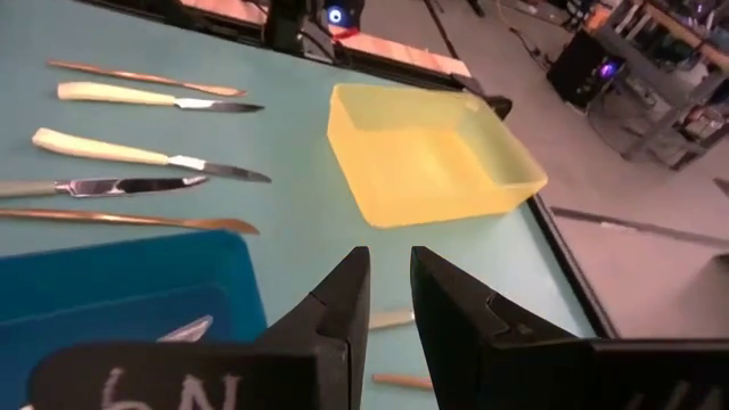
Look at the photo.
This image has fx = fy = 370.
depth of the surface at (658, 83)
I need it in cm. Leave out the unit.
295.5
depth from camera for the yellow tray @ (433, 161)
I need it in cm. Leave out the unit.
53.9
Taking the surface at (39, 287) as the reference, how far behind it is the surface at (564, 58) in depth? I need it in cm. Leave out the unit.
319.4
